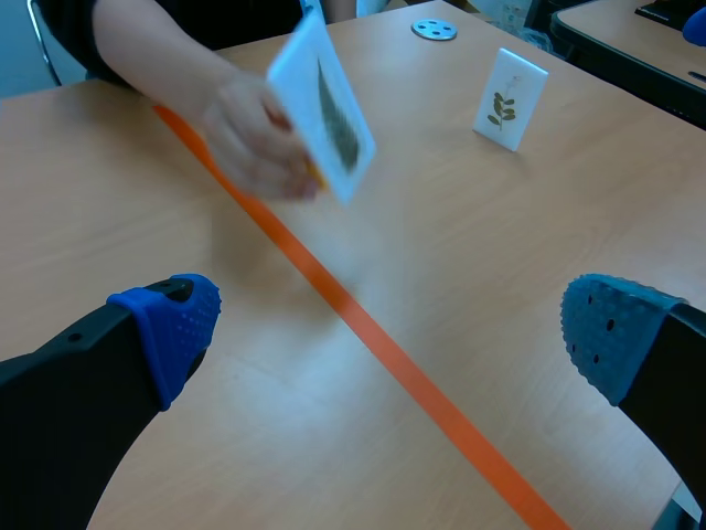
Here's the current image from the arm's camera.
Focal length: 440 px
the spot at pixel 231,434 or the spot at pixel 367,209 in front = The spot at pixel 231,434
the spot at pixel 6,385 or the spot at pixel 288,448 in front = The spot at pixel 6,385
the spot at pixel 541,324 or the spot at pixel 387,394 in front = The spot at pixel 387,394
